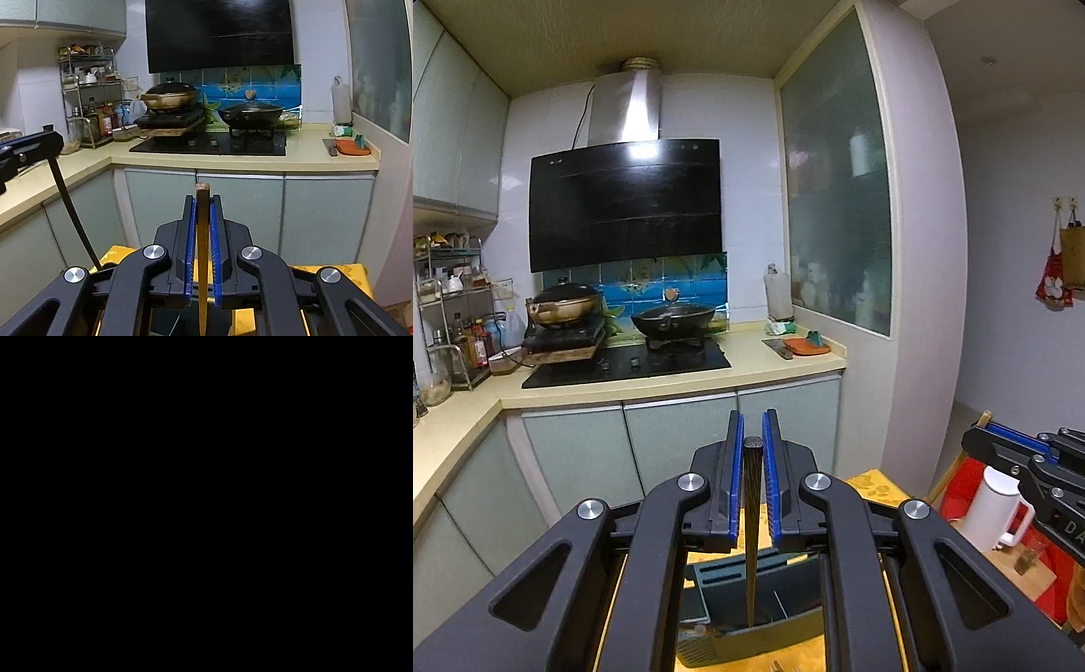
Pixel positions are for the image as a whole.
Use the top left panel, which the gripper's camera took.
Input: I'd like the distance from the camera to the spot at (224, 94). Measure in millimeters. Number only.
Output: 1470
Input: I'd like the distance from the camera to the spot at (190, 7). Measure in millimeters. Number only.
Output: 1210
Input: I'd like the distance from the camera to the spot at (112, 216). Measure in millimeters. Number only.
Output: 1226
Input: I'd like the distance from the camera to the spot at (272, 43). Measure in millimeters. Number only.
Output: 1178
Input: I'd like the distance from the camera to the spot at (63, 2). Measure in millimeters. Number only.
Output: 932
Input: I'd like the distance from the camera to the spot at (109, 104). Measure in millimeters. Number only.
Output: 1522
